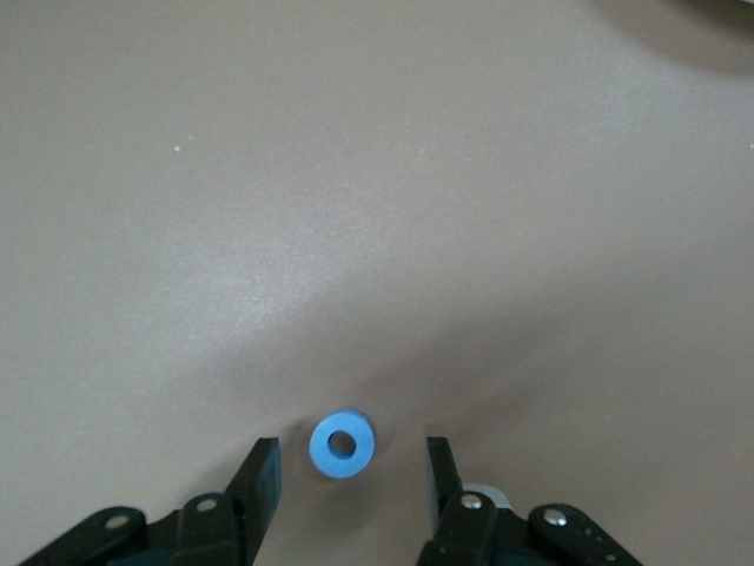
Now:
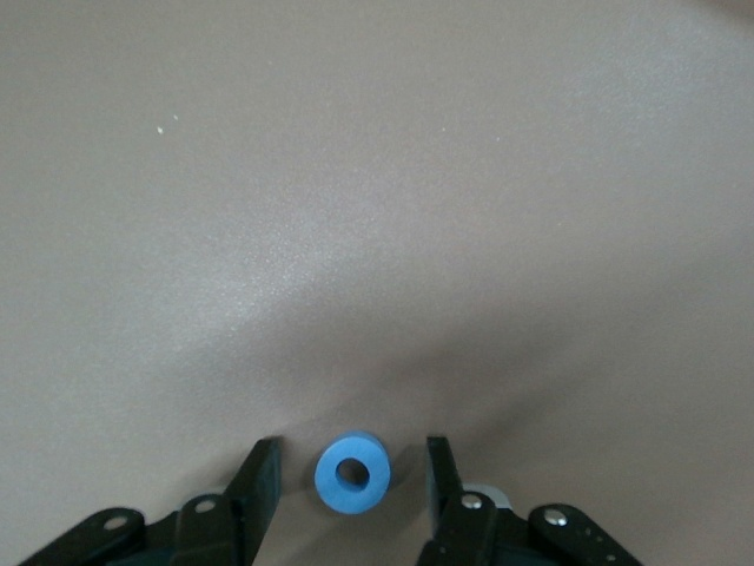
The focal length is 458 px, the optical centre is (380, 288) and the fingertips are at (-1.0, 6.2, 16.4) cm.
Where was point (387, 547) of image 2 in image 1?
[371, 507]
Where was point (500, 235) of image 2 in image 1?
[470, 241]
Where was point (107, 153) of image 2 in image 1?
[129, 167]
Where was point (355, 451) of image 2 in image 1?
[344, 424]
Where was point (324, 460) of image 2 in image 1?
[317, 433]
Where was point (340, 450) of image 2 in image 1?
[331, 424]
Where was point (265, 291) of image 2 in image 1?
[267, 288]
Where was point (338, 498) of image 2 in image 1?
[330, 464]
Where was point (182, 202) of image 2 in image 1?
[195, 210]
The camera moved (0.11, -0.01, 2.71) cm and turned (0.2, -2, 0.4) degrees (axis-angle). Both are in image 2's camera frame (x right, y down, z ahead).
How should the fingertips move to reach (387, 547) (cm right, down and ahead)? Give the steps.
In image 1: (371, 507)
Lens distortion: small
Without the rotation = (371, 507) rotated by (-0.2, 2, -0.4) degrees = (389, 509)
Disparity in y = 509 - 547 = -38 px
Pixels from centre = 509 - 288 = 221 px
Depth = (focal length * move down - pixels from centre * move ahead) / disparity = (458 * (-0.01) - 221 * 2.71) / (-38) = (-4.58 - 598.91) / (-38) = -603.49 / (-38) = 15.9 cm
Right of the camera = (x - centre x) * depth / focal length = (387 - 380) * 15.9 / 458 = 0.2 cm
Down from the camera = (y - centre y) * depth / focal length = (547 - 288) * 15.9 / 458 = 9.0 cm
Offset = (right, down, depth) - fingertips = (0.2, 9.0, 15.9) - (-1.0, 6.2, 16.4) = (1.2, 2.8, -0.5) cm
Would the fingertips close on that exact spot? no
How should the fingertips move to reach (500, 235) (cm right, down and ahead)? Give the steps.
In image 1: (470, 241)
Lens distortion: small
Without the rotation = (470, 241) rotated by (-0.2, 2, -0.4) degrees = (486, 242)
Disparity in x = 486 - 500 = -14 px
Pixels from centre = 486 - 380 = 106 px
Depth = (focal length * move right - pixels from centre * move ahead) / disparity = (458 * 0.11 - 106 * 2.71) / (-14) = (50.38 - 287.26) / (-14) = -236.88 / (-14) = 16.9 cm
Right of the camera = (x - centre x) * depth / focal length = (500 - 380) * 16.9 / 458 = 4.4 cm
Down from the camera = (y - centre y) * depth / focal length = (235 - 288) * 16.9 / 458 = -2.0 cm
Offset = (right, down, depth) - fingertips = (4.4, -2.0, 16.9) - (-1.0, 6.2, 16.4) = (5.4, -8.2, 0.5) cm
Would the fingertips close on that exact spot? no
